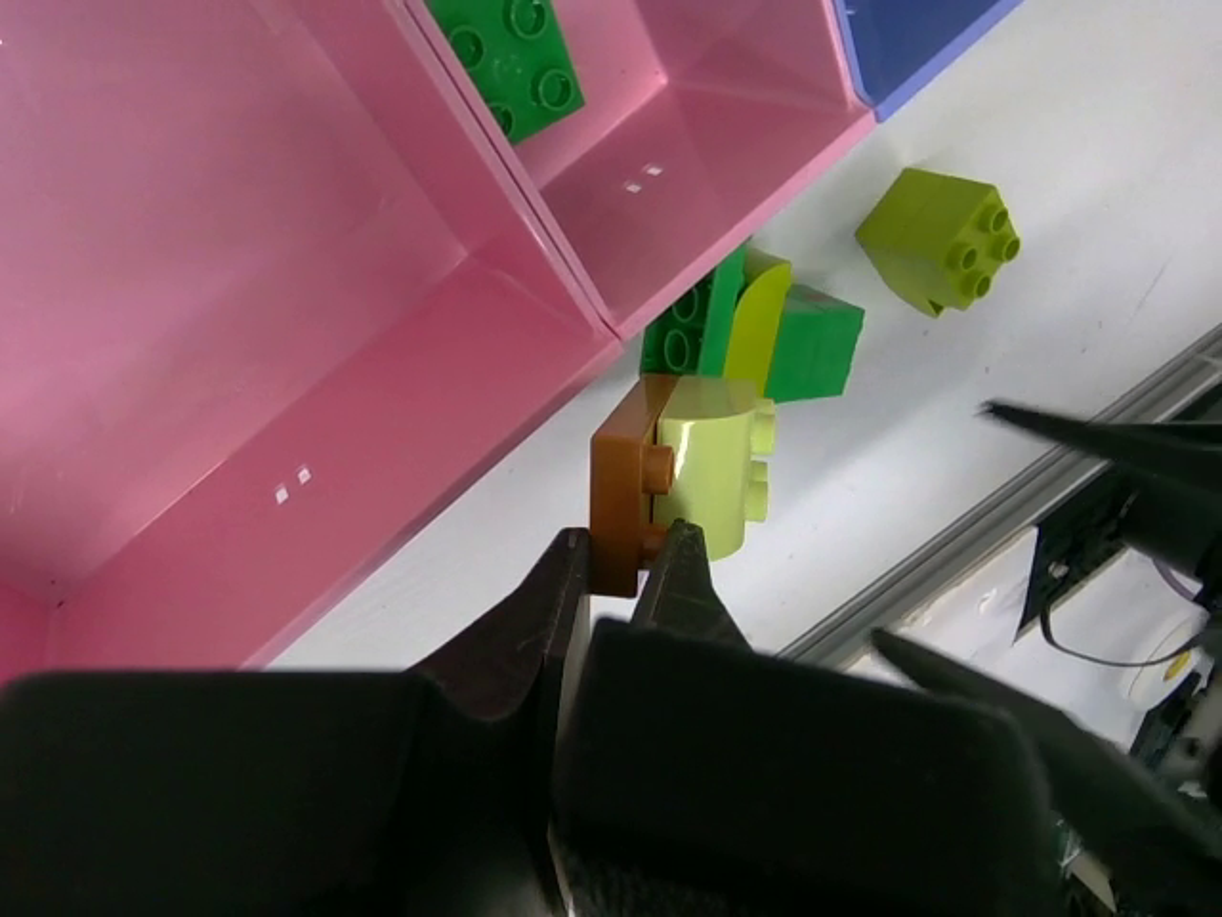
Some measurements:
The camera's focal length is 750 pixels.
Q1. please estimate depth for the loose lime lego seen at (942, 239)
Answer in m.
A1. 0.251 m

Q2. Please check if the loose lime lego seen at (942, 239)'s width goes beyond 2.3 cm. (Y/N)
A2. Y

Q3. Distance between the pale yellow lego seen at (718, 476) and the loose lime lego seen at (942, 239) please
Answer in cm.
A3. 15.5 cm

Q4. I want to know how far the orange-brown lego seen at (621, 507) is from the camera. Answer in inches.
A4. 5.4 in

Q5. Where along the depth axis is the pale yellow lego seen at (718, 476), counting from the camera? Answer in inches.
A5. 6.0 in

